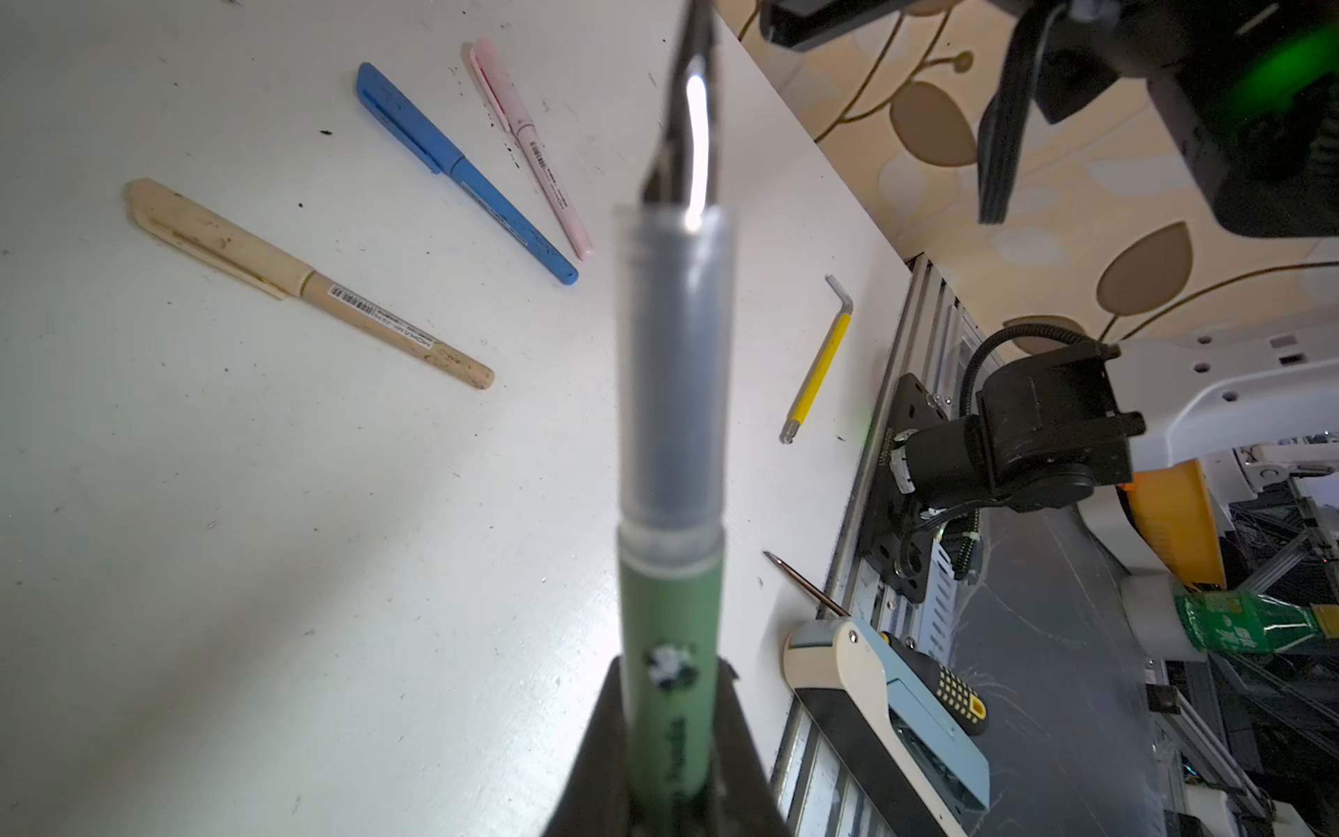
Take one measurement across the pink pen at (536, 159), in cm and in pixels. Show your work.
Physical size ~ 13.8 cm
Edge pixels: (475, 42), (588, 257)
Apparent size = sqrt((588 - 475)**2 + (257 - 42)**2) = 243 px
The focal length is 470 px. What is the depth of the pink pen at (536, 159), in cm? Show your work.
Depth = focal length * physical size / apparent size = 470 * 13.8 / 243 = 26.7 cm
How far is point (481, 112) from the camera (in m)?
0.28
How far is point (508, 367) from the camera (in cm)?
23.8
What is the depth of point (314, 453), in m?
0.18
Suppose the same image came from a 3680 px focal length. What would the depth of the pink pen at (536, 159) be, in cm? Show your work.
Depth = focal length * physical size / apparent size = 3680 * 13.8 / 243 = 209.0 cm
